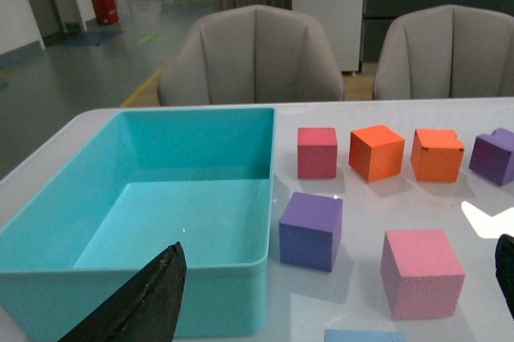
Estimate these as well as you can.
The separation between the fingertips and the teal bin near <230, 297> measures 24.6cm.
